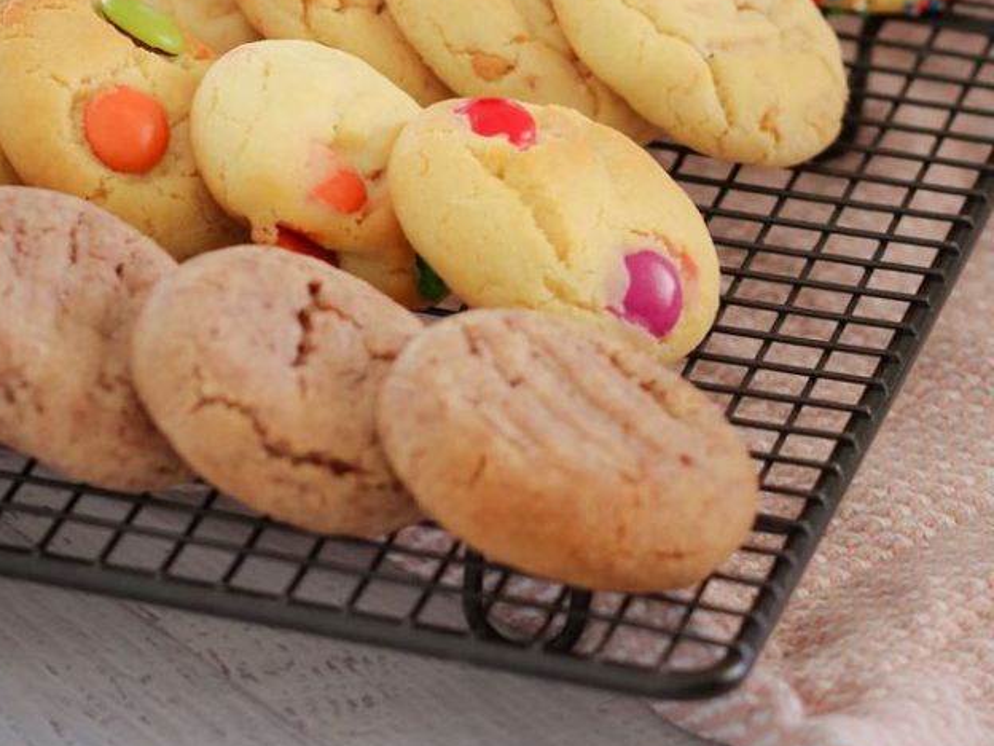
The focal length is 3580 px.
### What is the distance between the camera and the cookie seen at (566, 455)?
[A] 49.3 centimeters
[B] 69.2 centimeters
[A]

### distance camera the cracked cookie surface seen at (277, 386)
[A] 50.3 centimeters
[B] 23.0 centimeters
[A]

### Which is more close to camera, point (900, 536) or point (644, 568)?
[A] point (644, 568)
[B] point (900, 536)
[A]

